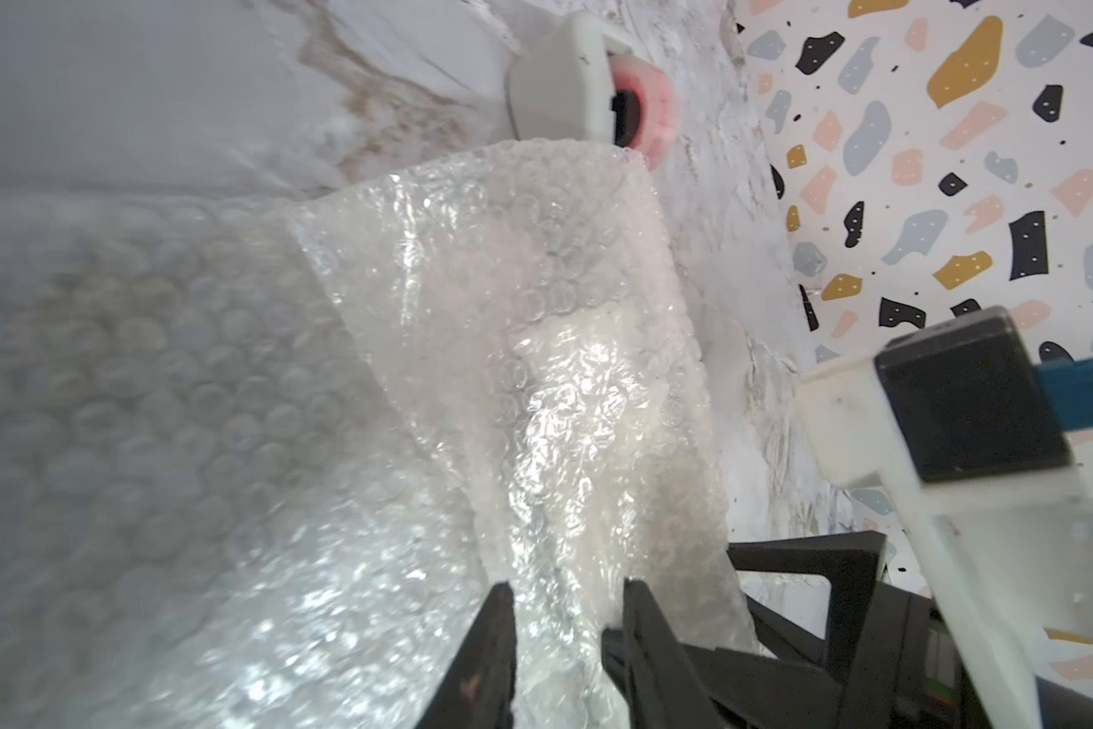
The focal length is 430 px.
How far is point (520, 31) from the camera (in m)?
0.225
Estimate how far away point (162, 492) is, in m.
0.112
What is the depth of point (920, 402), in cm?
9.1
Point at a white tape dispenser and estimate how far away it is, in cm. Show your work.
Location: (559, 80)
Edges: (510, 67), (676, 103)
Apparent size = sqrt((676 - 510)^2 + (103 - 67)^2) = 170 px
Real size ≈ 8.2 cm
Distance from the camera = focal length * real size / apparent size = 430 * 8.2 / 170 = 20.7 cm
